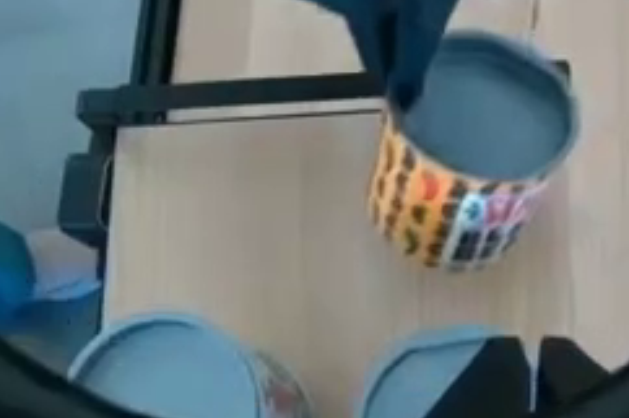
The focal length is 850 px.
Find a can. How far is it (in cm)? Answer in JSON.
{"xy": [479, 144], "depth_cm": 29.6}
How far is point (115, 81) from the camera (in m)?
1.43
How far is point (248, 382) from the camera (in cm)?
26.6
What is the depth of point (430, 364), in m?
0.26
